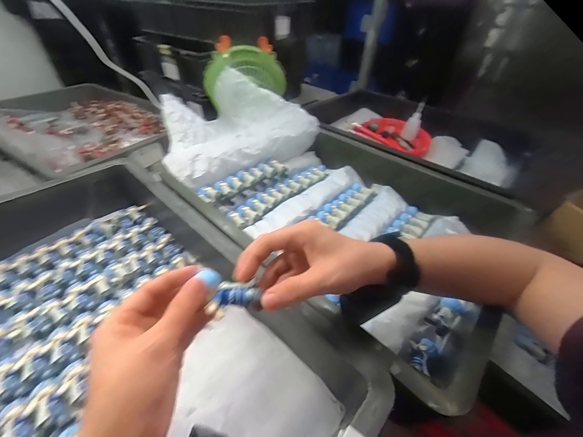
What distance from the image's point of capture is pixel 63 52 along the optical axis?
140.7cm

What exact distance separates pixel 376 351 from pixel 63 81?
2.141 metres

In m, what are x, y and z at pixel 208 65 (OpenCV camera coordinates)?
(-0.253, -0.467, 0.772)

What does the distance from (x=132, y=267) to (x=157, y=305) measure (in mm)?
278

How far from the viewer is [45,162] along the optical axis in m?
0.555

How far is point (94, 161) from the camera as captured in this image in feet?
1.945

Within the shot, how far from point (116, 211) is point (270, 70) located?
62.1 cm

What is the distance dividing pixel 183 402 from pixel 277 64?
87.5cm

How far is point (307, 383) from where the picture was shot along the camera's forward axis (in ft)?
1.074

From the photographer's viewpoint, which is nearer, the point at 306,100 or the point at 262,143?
the point at 262,143

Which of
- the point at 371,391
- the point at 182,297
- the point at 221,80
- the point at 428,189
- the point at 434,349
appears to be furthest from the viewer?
the point at 221,80

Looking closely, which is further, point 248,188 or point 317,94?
point 317,94

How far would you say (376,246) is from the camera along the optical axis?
0.229 meters

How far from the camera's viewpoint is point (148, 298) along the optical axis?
198 mm

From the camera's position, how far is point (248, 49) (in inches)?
30.38

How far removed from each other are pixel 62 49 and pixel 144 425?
2018mm

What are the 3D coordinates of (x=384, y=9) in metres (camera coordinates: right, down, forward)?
(0.338, -0.764, 0.923)

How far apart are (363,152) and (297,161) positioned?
178mm

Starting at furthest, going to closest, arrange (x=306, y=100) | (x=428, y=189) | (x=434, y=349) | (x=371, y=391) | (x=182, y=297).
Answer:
(x=306, y=100) → (x=428, y=189) → (x=434, y=349) → (x=371, y=391) → (x=182, y=297)

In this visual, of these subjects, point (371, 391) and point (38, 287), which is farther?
point (38, 287)

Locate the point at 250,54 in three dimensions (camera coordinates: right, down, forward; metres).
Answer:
(-0.128, -0.508, 0.781)

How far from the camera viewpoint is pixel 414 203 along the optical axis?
1.930 ft

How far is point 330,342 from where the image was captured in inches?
10.18
